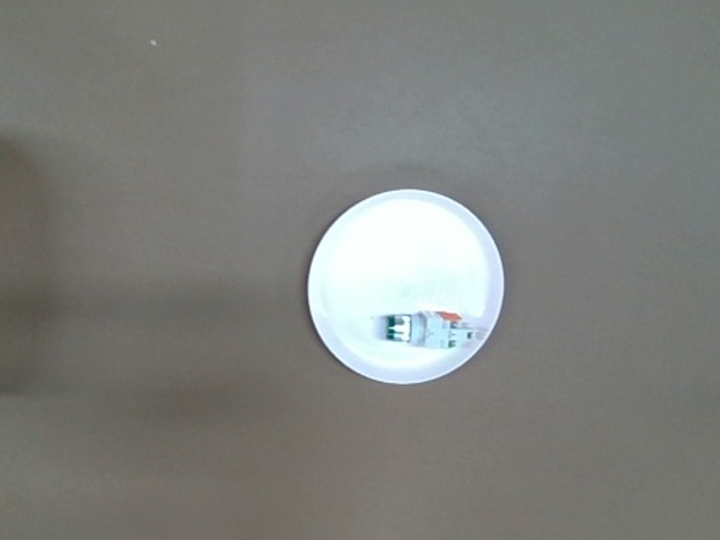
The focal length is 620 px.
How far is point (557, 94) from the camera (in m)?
0.562
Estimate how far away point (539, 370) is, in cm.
61.5
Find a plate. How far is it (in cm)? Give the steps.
Position in the image: (407, 250)
Edge pixels: (309, 286), (503, 286)
Span in the image = 503 - 309 = 194 px
Actual span ≈ 18.5 cm
Distance from the camera = focal length · actual span / span in the image = 620 · 18.5 / 194 = 59.1 cm
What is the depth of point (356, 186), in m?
0.576
